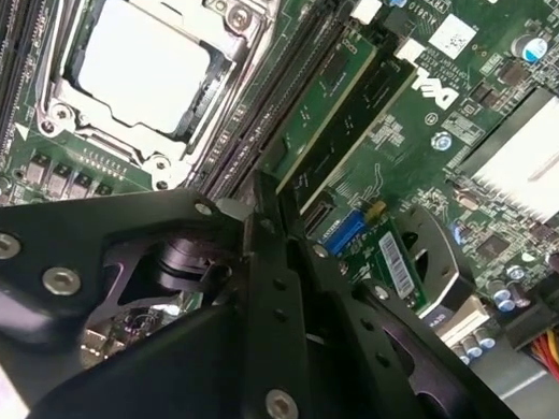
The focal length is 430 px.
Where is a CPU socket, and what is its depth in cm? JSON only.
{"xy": [159, 45], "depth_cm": 15.8}
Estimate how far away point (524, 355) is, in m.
0.226
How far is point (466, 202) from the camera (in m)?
0.192
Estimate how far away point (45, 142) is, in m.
0.192
